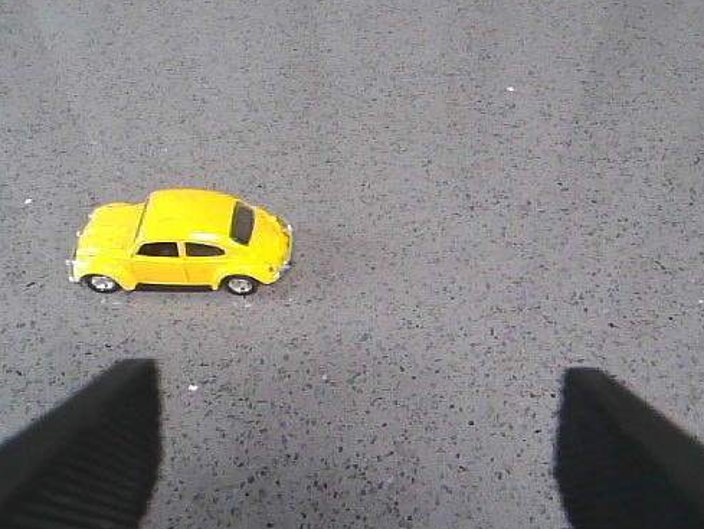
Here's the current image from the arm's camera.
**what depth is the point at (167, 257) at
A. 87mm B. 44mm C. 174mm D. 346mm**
D

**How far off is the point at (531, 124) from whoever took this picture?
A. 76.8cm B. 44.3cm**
B

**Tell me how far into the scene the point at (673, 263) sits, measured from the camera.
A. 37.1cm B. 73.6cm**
A

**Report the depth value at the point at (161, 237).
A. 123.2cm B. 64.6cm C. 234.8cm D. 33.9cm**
D

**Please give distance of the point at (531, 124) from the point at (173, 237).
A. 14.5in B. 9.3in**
B

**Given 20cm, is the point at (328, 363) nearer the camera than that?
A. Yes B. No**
B

